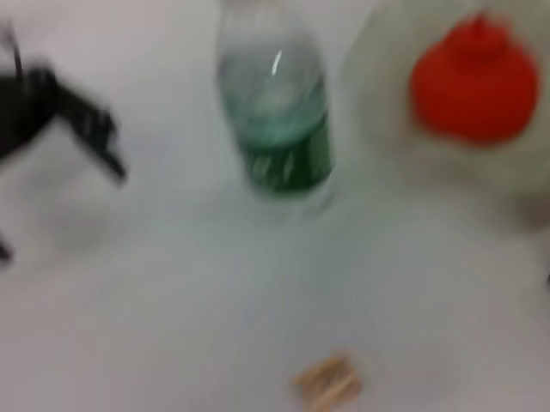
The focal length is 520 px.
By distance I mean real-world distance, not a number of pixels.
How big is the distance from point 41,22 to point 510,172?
1.566 ft

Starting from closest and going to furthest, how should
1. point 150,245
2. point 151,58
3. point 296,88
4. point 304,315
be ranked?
1. point 296,88
2. point 304,315
3. point 150,245
4. point 151,58

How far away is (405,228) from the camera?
0.33 meters

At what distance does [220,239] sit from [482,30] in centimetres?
21.1

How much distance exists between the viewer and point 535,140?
1.159 ft

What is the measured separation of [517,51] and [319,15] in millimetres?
209

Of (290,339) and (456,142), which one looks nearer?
(290,339)

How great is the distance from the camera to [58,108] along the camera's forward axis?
30.6 centimetres

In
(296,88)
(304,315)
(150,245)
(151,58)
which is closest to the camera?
(296,88)

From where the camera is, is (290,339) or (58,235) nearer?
(290,339)

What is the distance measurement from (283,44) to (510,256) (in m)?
0.18

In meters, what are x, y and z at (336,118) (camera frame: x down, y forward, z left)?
(-0.069, 0.402, -0.043)

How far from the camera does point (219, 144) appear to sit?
0.40m

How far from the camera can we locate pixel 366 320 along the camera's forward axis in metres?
0.29

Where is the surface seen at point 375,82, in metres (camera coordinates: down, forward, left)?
(-0.086, 0.361, -0.065)

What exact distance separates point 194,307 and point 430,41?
0.843 feet

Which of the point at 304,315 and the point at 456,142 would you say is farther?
the point at 456,142

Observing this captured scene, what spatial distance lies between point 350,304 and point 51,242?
207mm

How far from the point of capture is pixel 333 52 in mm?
453

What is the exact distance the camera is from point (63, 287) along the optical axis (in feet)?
1.10

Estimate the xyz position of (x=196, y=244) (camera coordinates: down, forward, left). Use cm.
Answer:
(2.4, 34.3, 5.6)

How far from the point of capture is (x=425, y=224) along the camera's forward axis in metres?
0.33

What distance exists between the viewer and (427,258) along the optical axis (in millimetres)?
315
